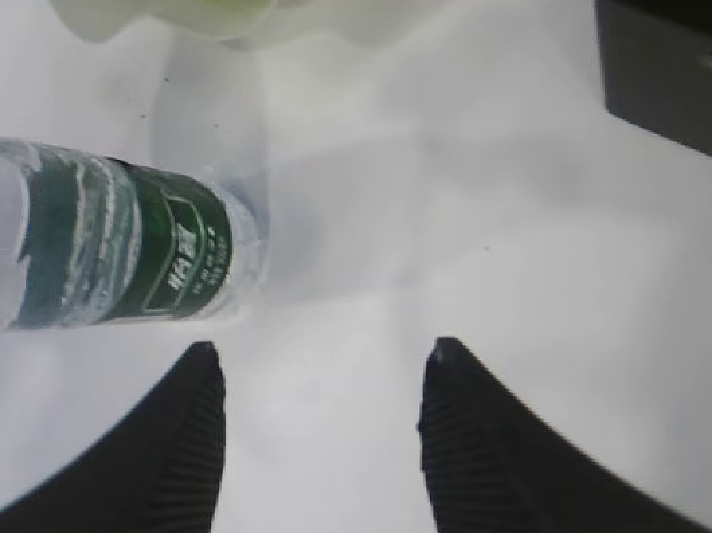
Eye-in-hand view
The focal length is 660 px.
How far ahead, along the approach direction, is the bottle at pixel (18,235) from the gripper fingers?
2.5 inches
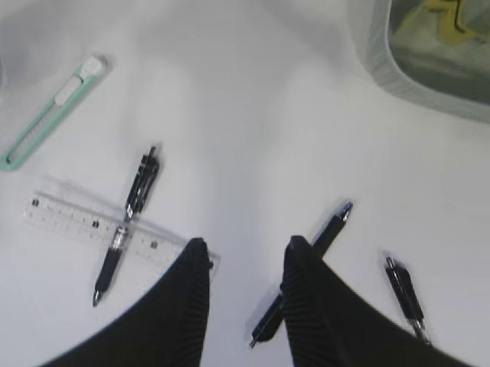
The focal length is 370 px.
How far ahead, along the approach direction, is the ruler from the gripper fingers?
6.7 inches
